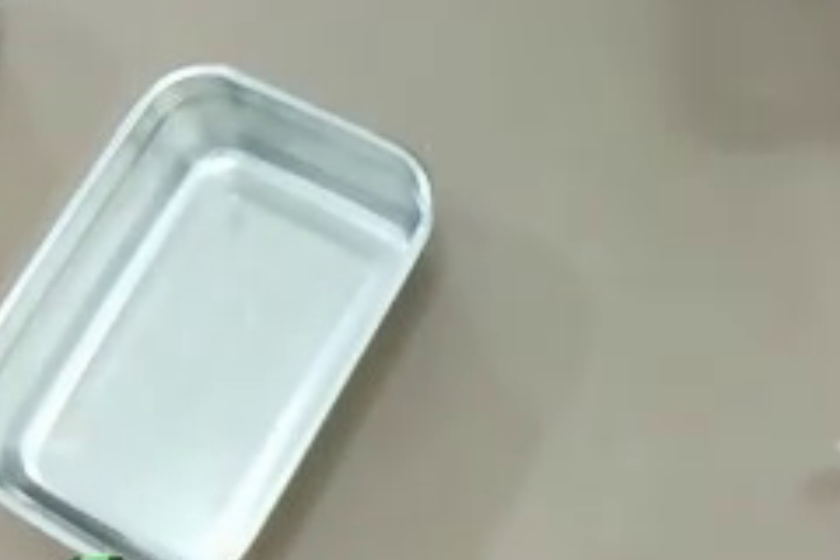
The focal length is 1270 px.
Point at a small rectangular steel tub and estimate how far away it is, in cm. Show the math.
Pixel: (152, 383)
Edges: (47, 239), (329, 402)
Size in the image = sqrt((329 - 47)**2 + (402 - 239)**2) = 326 px
True size ~ 12.6 cm
Depth = focal length * true size / size in the image = 1270 * 12.6 / 326 = 49.1 cm
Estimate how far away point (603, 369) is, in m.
0.496
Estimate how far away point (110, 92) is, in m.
0.543
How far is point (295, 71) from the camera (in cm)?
54.7
